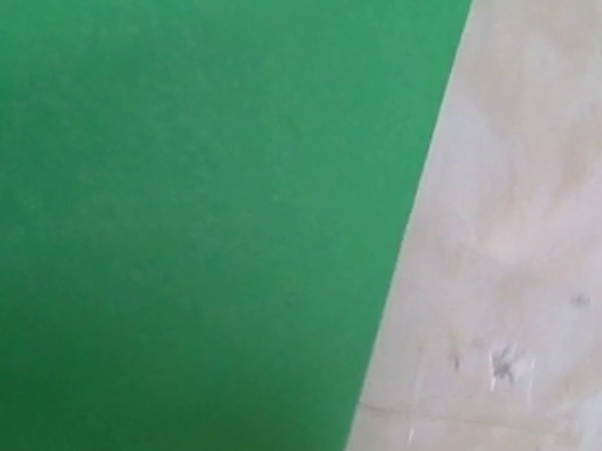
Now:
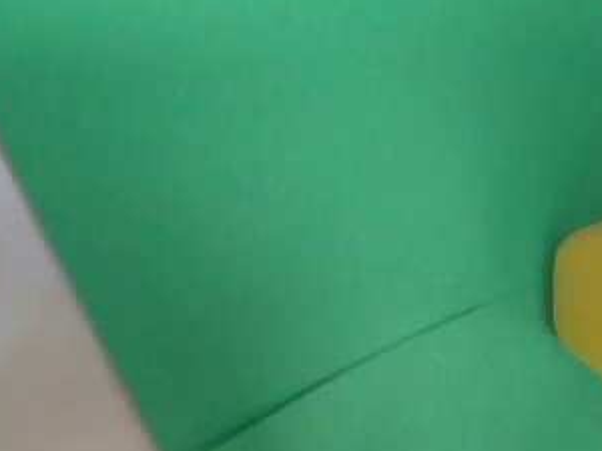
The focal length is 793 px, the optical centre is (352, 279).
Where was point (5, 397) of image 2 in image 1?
out of view
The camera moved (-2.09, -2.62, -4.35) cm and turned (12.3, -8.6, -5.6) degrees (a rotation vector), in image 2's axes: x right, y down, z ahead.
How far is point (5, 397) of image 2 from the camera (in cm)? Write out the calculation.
Match in image 1: out of view, so can't triangulate
Estimated depth: about 9.5 cm
